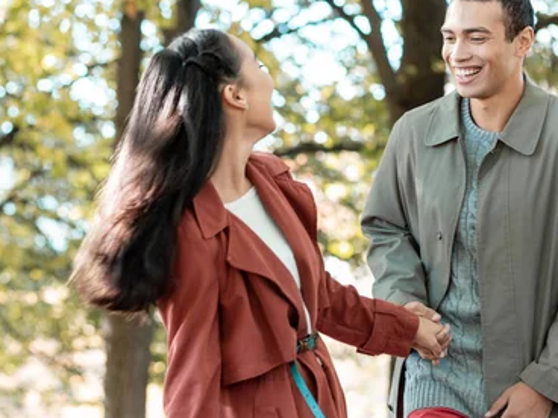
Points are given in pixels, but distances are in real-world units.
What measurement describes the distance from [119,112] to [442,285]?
722cm

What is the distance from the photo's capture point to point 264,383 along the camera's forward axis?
12.7ft

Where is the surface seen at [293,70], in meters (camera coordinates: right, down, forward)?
(0.14, -1.35, 13.77)

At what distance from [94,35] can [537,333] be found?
10.5 m

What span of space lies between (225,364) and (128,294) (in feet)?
1.16

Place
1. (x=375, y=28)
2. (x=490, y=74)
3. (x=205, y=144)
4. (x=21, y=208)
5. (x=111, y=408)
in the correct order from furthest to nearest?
(x=21, y=208), (x=111, y=408), (x=375, y=28), (x=490, y=74), (x=205, y=144)

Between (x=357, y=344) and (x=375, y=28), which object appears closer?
(x=357, y=344)

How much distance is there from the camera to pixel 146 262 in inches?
144

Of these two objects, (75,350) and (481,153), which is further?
(75,350)

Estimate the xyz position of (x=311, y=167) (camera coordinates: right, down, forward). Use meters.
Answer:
(0.32, -0.41, 13.99)

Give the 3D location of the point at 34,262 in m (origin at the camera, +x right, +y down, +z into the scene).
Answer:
(-3.04, 0.67, 17.66)

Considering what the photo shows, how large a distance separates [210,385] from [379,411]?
30.1 m

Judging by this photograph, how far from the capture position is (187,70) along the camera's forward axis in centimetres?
390

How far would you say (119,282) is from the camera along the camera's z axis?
3700mm

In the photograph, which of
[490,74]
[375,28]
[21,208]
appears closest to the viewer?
[490,74]

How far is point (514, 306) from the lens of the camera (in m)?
4.44

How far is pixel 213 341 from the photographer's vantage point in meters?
3.75

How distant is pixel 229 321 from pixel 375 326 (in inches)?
30.8

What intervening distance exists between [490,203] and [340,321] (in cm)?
62

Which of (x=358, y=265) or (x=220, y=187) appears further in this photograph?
(x=358, y=265)

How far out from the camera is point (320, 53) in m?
13.6

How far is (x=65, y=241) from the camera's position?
1740 cm

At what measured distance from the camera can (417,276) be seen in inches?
184
